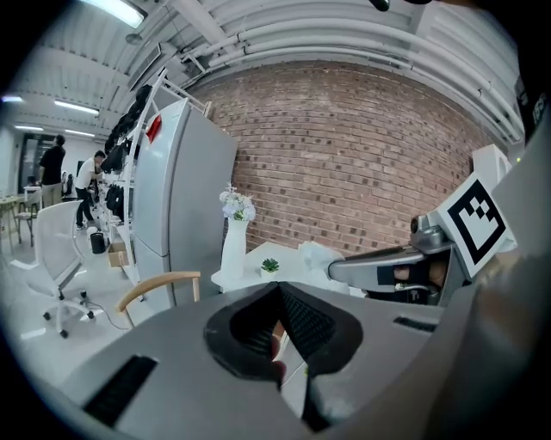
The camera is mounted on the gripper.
Q1. Is the point near x=316, y=255 or the spot at pixel x=313, y=187 the nearer one?
A1. Going with the point near x=316, y=255.

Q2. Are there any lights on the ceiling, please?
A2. Yes, there are.

Q3. Say which is nearer to the lens: the spot at pixel x=334, y=238 or the spot at pixel x=249, y=130.
A3. The spot at pixel x=334, y=238 sits closer.

Q4. How much is the distance from the point near x=316, y=255 to the spot at pixel x=309, y=220? In millimetres, please.
A4. Estimated: 799 millimeters.

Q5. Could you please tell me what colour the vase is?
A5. The vase is white.

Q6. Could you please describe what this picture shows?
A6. A wide-angle view from a gripper shows an indoor workspace with a brick wall, a small white table holding a vase of flowers and a little plant, a tall refrigerator, and people in the background.

